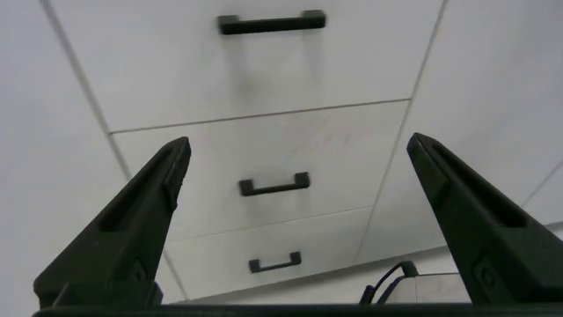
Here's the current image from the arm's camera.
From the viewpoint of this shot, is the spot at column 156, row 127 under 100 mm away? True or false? False
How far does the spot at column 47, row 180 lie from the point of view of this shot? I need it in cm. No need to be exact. 35 cm
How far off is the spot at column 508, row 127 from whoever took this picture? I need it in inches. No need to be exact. 18 in
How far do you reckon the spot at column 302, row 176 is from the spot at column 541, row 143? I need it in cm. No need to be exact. 43 cm
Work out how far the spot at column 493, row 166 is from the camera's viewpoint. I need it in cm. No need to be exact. 52 cm
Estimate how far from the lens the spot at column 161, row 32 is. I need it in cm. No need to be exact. 27 cm
